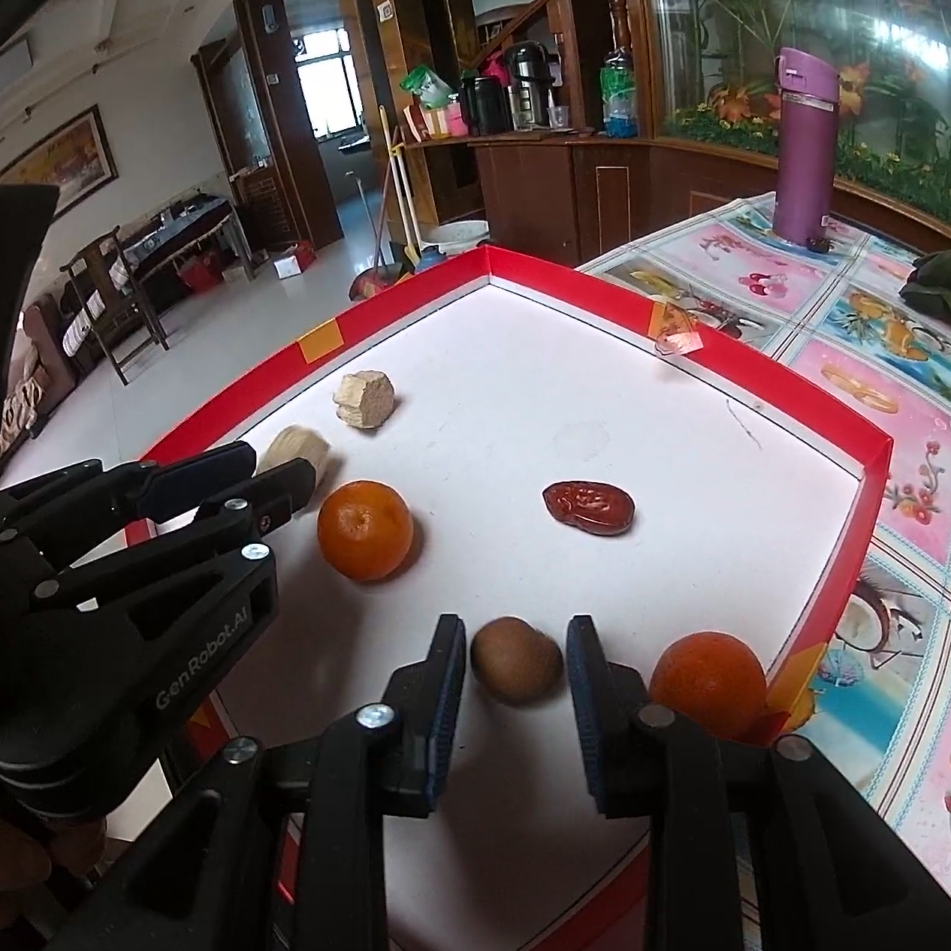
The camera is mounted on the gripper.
Which way, leftward or rightward in the camera's view, must the orange fruit at x=363, y=523 be slid to knock into the red date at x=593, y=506?
=> Rightward
To bring the orange fruit at x=363, y=523 horizontally closer to the red date, is moving it leftward in the image the wrong way?
=> Yes
If the image is covered over from the bottom upward, is the red date hidden before the brown round fruit at x=514, y=659?
=> No
Trimming the image upward from its lower edge, which of the red date or the brown round fruit at x=514, y=659 is the first to be trimmed off?
=> The brown round fruit
